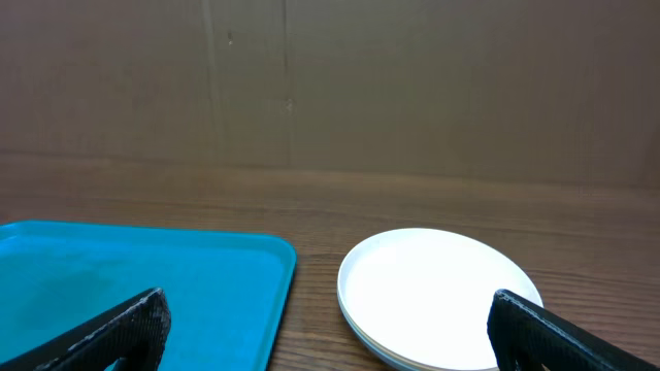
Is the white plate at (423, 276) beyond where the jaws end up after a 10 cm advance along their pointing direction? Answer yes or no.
Yes.

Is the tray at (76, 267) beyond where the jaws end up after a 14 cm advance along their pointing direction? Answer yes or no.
Yes.

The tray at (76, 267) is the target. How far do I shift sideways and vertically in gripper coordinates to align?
Left: 28.9 cm, down: 17.3 cm.

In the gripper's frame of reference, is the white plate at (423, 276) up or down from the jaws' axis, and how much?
Down: 17.0 cm.

